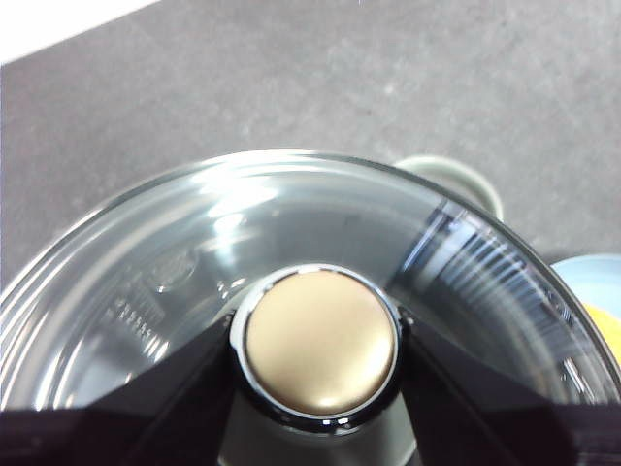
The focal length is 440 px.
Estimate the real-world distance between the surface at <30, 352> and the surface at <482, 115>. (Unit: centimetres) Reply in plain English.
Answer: Roughly 42.4 cm in a straight line.
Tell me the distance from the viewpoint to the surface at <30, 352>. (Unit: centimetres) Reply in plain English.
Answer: 16.2 cm from the camera.
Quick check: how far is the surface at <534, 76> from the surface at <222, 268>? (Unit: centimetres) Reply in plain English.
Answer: It's about 43.0 cm.
